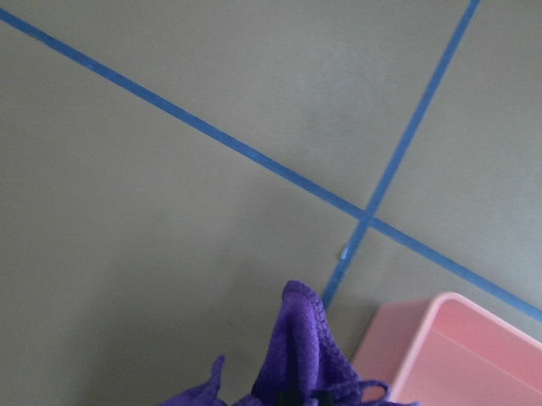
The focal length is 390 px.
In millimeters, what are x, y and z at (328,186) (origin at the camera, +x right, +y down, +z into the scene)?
(52, -14, 365)

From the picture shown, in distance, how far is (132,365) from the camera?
313 mm

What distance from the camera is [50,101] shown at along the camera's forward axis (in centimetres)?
34.6

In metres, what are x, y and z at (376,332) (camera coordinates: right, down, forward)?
(0.085, 0.108, 0.321)

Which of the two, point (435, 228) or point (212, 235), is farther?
point (435, 228)

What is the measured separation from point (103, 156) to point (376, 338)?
27.6 centimetres

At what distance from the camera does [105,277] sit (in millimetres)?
323

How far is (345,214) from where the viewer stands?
14.22 inches

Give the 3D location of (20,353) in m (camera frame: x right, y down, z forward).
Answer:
(-0.196, 0.119, 0.304)

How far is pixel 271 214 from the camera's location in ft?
1.156

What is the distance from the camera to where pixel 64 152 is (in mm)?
339

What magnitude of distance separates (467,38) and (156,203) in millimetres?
365

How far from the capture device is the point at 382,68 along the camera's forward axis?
397mm

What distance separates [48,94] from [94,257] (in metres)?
0.152

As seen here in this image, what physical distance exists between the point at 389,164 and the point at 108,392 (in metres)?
0.313

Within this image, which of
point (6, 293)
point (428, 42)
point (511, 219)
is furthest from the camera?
point (428, 42)

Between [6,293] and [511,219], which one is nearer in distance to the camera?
[6,293]

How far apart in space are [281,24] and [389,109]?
0.137m

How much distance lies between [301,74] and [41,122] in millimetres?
241

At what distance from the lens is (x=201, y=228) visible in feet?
1.122

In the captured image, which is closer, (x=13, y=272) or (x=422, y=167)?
(x=13, y=272)

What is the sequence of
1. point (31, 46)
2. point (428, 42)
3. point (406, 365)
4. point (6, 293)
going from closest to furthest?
point (406, 365)
point (6, 293)
point (31, 46)
point (428, 42)

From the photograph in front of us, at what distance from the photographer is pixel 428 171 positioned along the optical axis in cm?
38.1
